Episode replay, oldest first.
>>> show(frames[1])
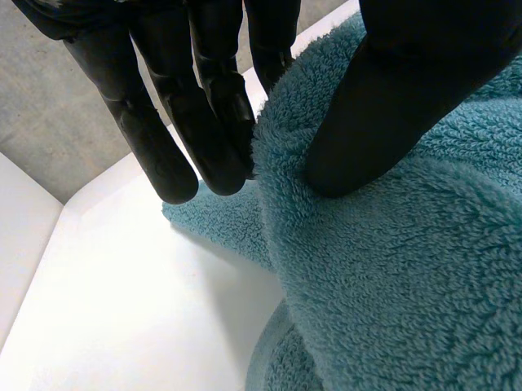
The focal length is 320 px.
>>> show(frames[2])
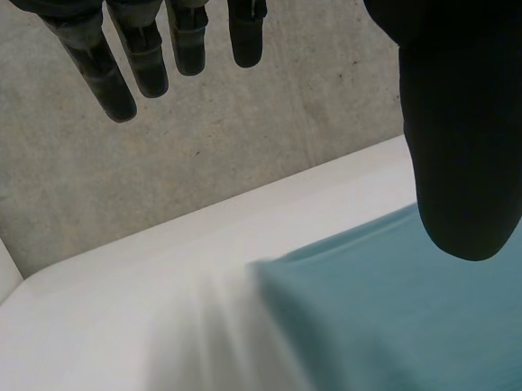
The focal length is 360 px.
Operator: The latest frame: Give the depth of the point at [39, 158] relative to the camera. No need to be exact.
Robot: 583 millimetres
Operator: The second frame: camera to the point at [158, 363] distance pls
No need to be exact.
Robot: 276 millimetres
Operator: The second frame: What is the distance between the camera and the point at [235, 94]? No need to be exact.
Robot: 644 millimetres
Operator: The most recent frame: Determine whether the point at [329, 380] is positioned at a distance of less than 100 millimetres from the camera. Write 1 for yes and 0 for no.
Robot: 0
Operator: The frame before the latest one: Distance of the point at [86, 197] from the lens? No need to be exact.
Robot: 544 millimetres
